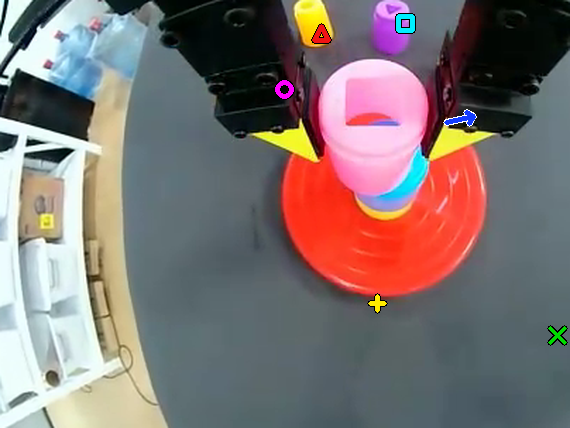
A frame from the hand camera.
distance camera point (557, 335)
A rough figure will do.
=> About 7 inches from the camera.
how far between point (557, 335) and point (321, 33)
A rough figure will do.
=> Around 15 inches.
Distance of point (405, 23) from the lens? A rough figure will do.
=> The depth is 9 inches.
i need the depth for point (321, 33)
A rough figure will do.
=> Roughly 10 inches from the viewpoint.
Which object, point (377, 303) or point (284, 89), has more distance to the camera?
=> Point (377, 303).
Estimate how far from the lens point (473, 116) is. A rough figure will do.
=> Point (473, 116) sits about 3 inches away.
